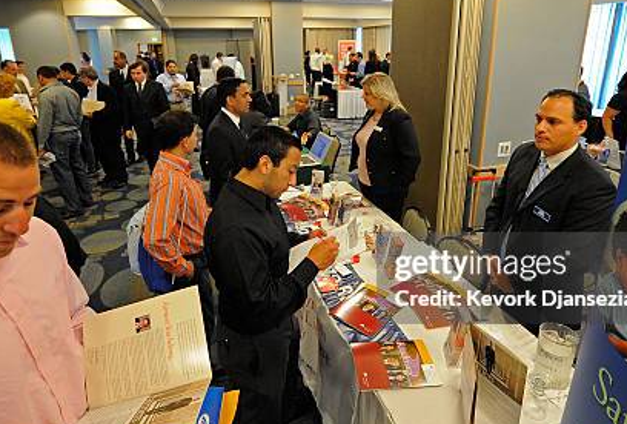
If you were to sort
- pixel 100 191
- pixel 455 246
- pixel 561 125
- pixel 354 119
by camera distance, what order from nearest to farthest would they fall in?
pixel 561 125
pixel 455 246
pixel 100 191
pixel 354 119

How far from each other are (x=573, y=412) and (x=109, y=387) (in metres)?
1.18

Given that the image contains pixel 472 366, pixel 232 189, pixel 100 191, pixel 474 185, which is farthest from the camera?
pixel 100 191

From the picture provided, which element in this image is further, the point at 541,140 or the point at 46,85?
the point at 46,85

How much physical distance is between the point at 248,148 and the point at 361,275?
933 mm

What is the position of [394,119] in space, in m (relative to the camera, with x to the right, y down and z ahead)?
(0.56, -0.67, 2.69)

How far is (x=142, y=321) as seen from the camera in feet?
3.50

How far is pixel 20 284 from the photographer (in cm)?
90

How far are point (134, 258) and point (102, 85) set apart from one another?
355cm

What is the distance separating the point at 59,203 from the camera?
4749 mm

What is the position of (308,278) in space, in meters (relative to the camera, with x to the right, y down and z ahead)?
(-0.03, 0.25, 1.50)

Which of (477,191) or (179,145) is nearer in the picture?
(179,145)

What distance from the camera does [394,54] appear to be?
4.09 metres

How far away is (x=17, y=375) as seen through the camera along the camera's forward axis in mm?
856

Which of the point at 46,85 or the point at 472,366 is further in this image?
the point at 46,85

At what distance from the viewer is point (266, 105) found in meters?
5.59

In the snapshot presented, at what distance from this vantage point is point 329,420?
1.89 metres

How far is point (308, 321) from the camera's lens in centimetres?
205

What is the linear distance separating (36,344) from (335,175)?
476 cm

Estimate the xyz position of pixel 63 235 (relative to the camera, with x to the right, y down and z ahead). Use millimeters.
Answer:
(-1246, 111, 1855)

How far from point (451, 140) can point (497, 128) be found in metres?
0.44

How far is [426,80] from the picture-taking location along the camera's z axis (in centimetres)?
363

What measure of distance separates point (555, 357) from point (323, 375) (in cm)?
98
